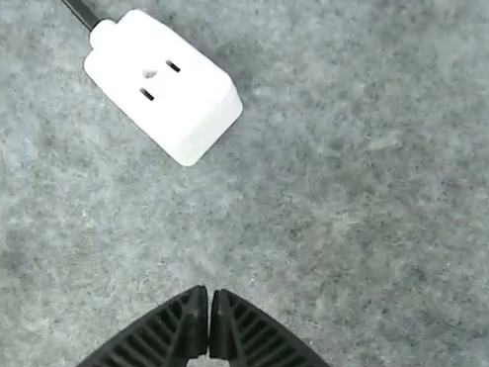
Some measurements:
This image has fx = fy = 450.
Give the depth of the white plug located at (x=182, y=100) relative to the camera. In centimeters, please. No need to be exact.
Approx. 14 cm
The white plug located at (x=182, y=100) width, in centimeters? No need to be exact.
Approx. 3 cm
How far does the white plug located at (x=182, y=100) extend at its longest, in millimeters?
Approx. 61 mm
